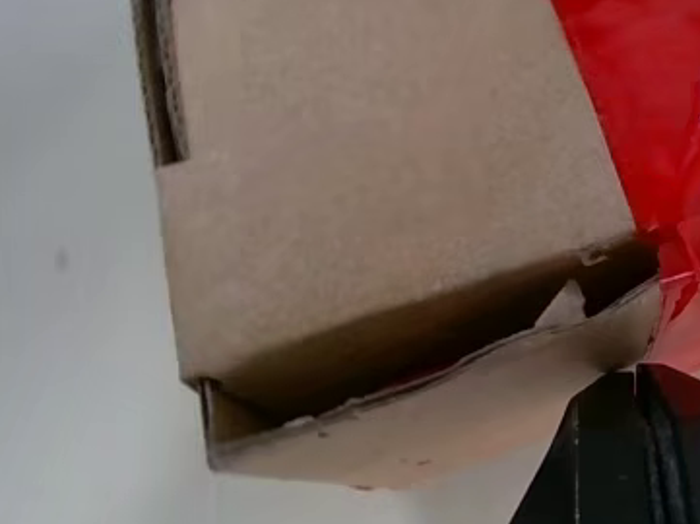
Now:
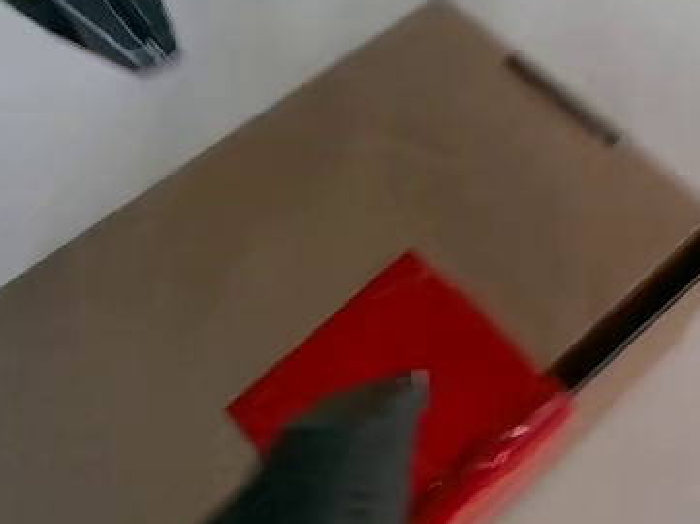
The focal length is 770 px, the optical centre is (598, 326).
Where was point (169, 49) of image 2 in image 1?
out of view
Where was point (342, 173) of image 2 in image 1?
out of view
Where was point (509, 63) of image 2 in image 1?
out of view
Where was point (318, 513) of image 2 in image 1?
on the gripper
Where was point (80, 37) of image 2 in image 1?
out of view
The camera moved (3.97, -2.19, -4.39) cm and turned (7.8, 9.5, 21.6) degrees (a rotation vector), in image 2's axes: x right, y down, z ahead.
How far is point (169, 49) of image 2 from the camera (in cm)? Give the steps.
Match in image 1: out of view, so can't triangulate
Depth by eye ≈ 11.8 cm
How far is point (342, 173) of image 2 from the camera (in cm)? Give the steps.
Match in image 1: out of view, so can't triangulate
Depth by eye ≈ 16.0 cm
